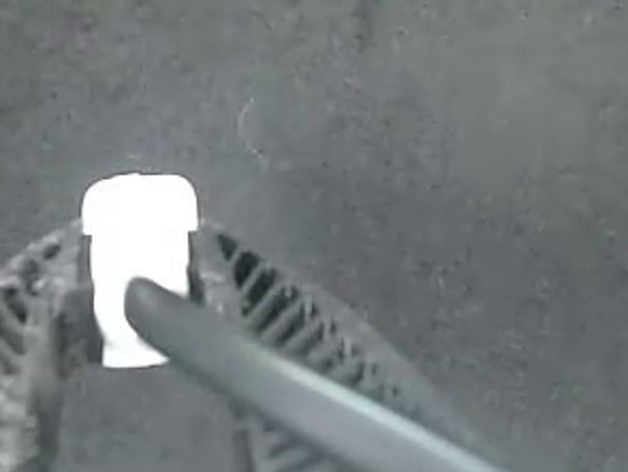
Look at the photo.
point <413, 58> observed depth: 19 cm
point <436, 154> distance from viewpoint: 19 cm
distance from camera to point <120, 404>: 18 cm
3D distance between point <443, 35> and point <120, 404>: 9 cm
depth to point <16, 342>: 11 cm
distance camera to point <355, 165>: 19 cm
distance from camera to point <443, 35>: 19 cm
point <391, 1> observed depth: 19 cm
